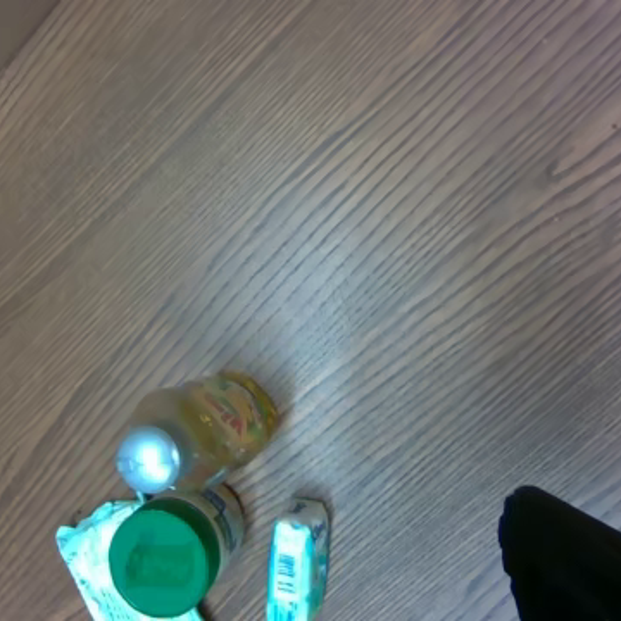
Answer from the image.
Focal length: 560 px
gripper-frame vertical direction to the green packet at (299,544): Down.
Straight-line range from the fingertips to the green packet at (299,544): 28 centimeters.
